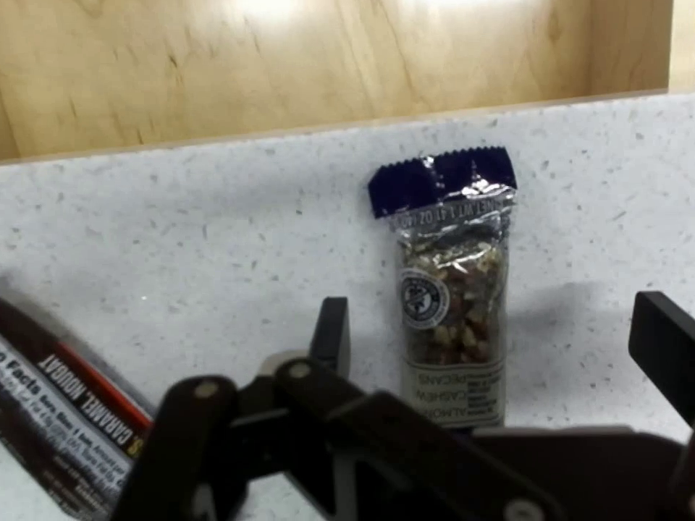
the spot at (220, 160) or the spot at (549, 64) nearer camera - the spot at (220, 160)
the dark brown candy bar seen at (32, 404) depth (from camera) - 0.173 meters
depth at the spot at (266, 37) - 0.303 meters
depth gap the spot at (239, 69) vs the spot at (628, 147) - 0.149 meters
